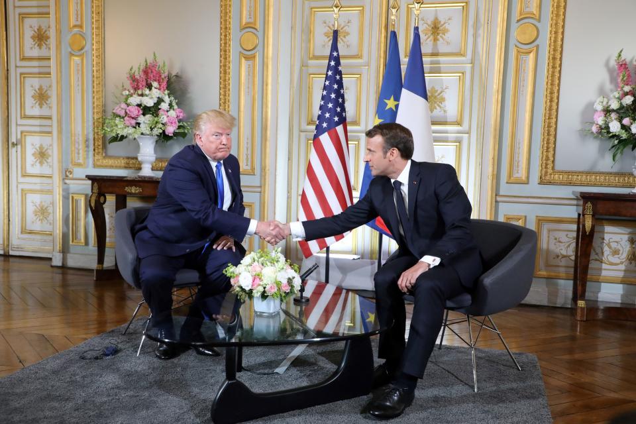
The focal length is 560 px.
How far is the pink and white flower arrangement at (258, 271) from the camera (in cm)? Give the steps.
Edges: (224, 273), (299, 273)
Real span across the view ≈ 30.5 cm
Span in the image = 299 − 224 = 75 px
Distance from the camera = focal length × real span / span in the image = 560 × 30.5 / 75 = 227.7 cm
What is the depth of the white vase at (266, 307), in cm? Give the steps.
Edges: (253, 305), (280, 305)
Real span across the view ≈ 11.4 cm
Span in the image = 280 − 253 = 27 px
Distance from the camera = focal length × real span / span in the image = 560 × 11.4 / 27 = 236.4 cm
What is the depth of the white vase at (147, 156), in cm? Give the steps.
Edges: (146, 135), (145, 176)
Real span across the view ≈ 35.1 cm
Span in the image = √((146 − 145)² + (176 − 135)²) = 41 px
Distance from the camera = focal length × real span / span in the image = 560 × 35.1 / 41 = 479.4 cm
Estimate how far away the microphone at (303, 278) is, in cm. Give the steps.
Edges: (312, 265), (301, 304)
Real span across the view ≈ 18.5 cm
Span in the image = √((312 − 301)² + (304 − 265)²) = 41 px
Distance from the camera = focal length × real span / span in the image = 560 × 18.5 / 41 = 252.7 cm
